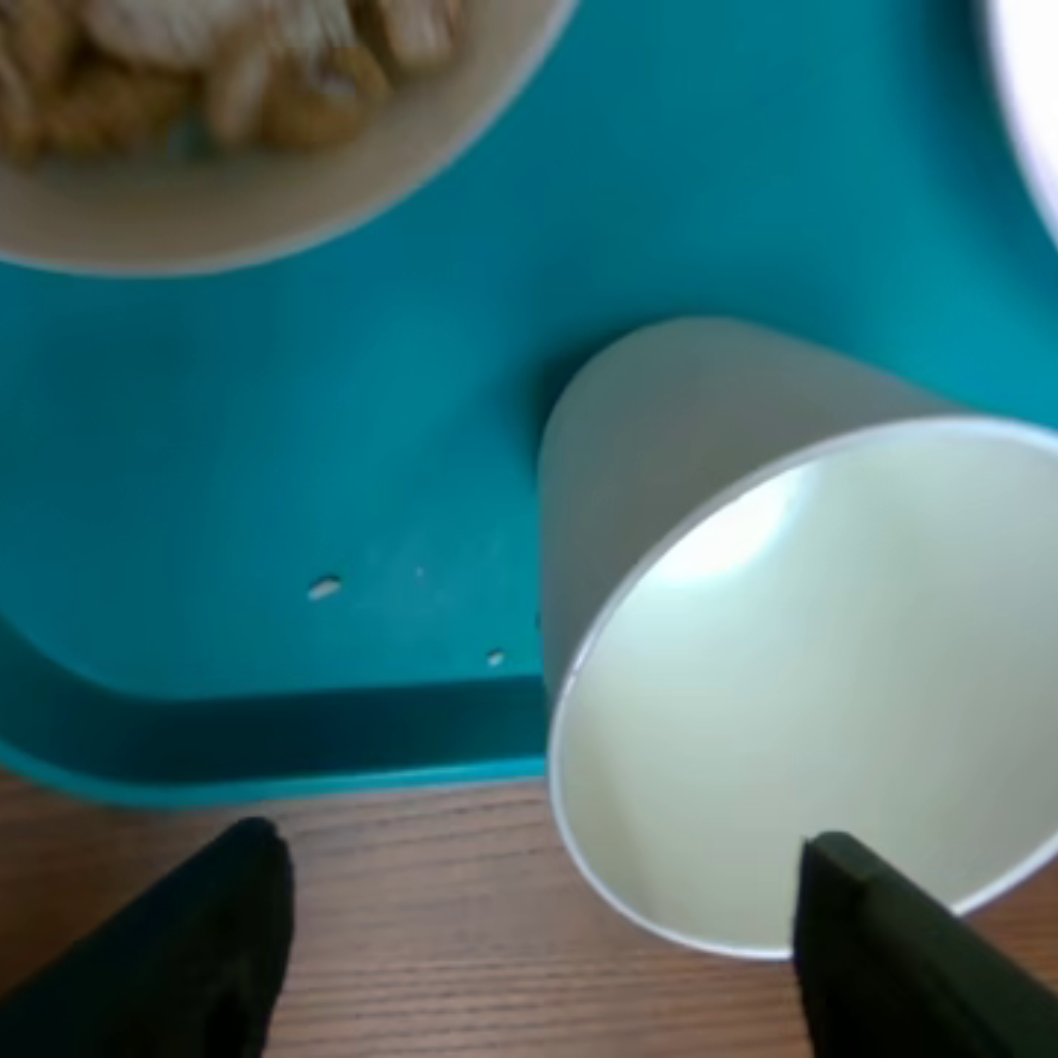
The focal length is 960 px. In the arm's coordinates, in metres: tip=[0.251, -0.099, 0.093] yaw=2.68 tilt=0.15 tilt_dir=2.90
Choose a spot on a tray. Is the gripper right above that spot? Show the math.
Tray: pixel (116, 454)
Going straight down, the gripper lands at: (467, 497)
Offset right in the picture: about -0.063 m
Offset up in the picture: about 0.011 m
Picture right, in the arm's axes = (cos(yaw), sin(yaw)) = (cos(2.68), sin(2.68)) = (-0.895, 0.445)
Picture up, in the arm's axes = (-sin(yaw), cos(yaw)) = (-0.445, -0.895)
Move = offset right * picture right + offset up * picture up = -0.063 * (-0.895, 0.445) + 0.011 * (-0.445, -0.895) = (0.051, -0.038) m
Goal = tip + move = (0.251, -0.099) + (0.051, -0.038) = (0.302, -0.137) m
Distance to move = sqrt(0.051^2 + (-0.038)^2) = 0.064 m
Lined up (within 0.02 m)? 0.064 >= 0.02, so no
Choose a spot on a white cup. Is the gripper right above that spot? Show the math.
White cup: pixel (868, 574)
Going straight down, the gripper lands at: (467, 497)
Offset right in the picture: about 0.067 m
Offset up in the picture: about -0.005 m
Picture right, in the arm's axes = (cos(yaw), sin(yaw)) = (cos(2.68), sin(2.68)) = (-0.895, 0.445)
Picture up, in the arm's axes = (-sin(yaw), cos(yaw)) = (-0.445, -0.895)
Move = offset right * picture right + offset up * picture up = 0.067 * (-0.895, 0.445) + (-0.005) * (-0.445, -0.895) = (-0.058, 0.034) m
Goal = tip + move = (0.251, -0.099) + (-0.058, 0.034) = (0.193, -0.065) m
Distance to move = sqrt((-0.058)^2 + 0.034^2) = 0.067 m
Lined up (within 0.02 m)? 0.067 >= 0.02, so no
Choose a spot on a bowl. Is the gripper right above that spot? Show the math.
Bowl: pixel (148, 218)
Going straight down, the gripper lands at: (467, 497)
Offset right in the picture: about -0.041 m
Offset up in the picture: about 0.056 m
Picture right, in the arm's axes = (cos(yaw), sin(yaw)) = (cos(2.68), sin(2.68)) = (-0.895, 0.445)
Picture up, in the arm's axes = (-sin(yaw), cos(yaw)) = (-0.445, -0.895)
Move = offset right * picture right + offset up * picture up = -0.041 * (-0.895, 0.445) + 0.056 * (-0.445, -0.895) = (0.012, -0.068) m
Goal = tip + move = (0.251, -0.099) + (0.012, -0.068) = (0.263, -0.167) m
Distance to move = sqrt(0.012^2 + (-0.068)^2) = 0.069 m
Lined up (within 0.02 m)? 0.069 >= 0.02, so no
